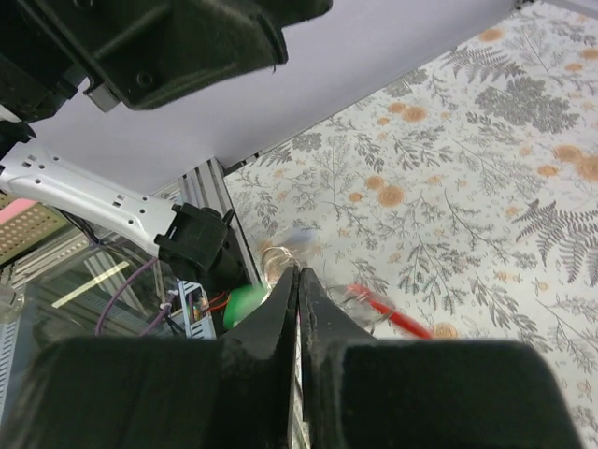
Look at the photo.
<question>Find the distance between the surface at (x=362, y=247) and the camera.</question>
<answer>520 mm</answer>
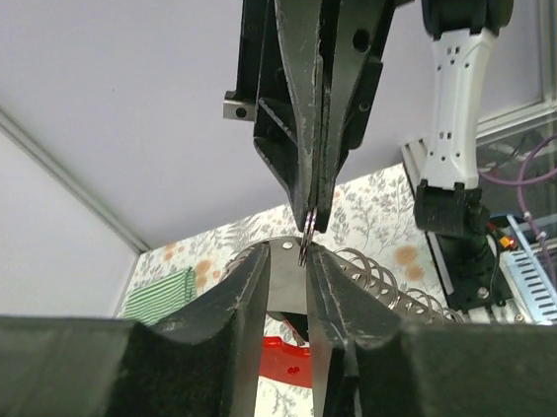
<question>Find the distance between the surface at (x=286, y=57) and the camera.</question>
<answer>150 mm</answer>
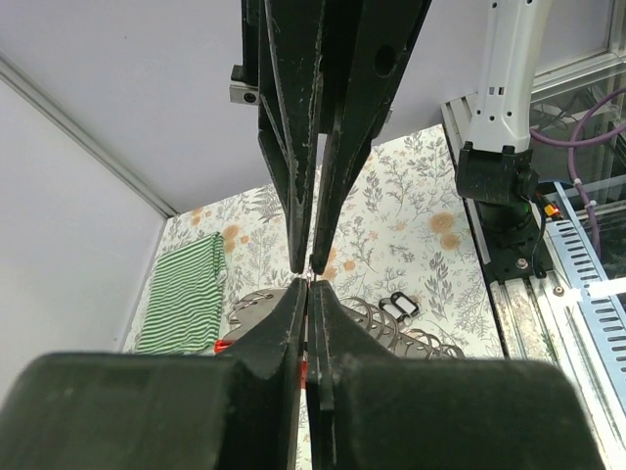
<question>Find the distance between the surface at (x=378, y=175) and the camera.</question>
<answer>730 mm</answer>
